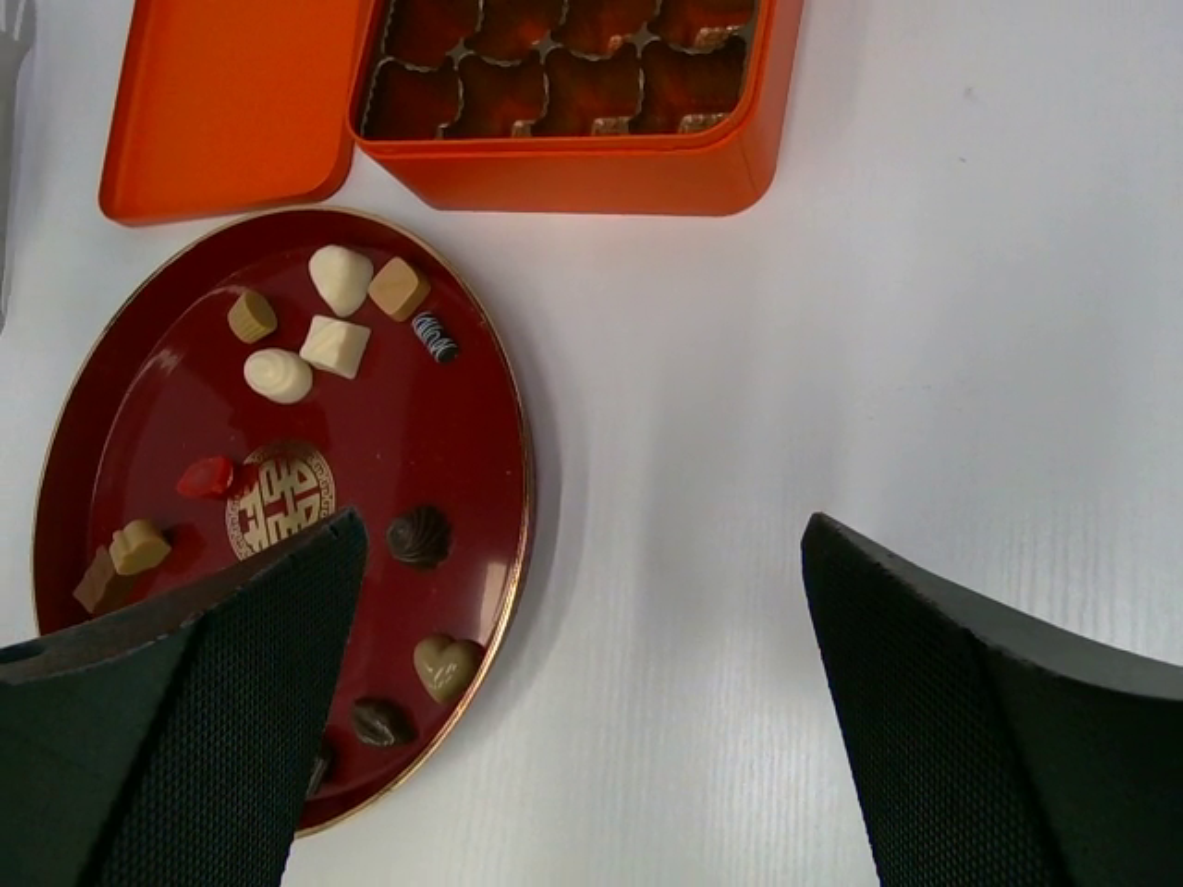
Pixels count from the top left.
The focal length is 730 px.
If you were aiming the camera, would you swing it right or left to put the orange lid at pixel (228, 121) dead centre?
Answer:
left
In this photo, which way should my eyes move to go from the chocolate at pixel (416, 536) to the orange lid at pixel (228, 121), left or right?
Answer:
left
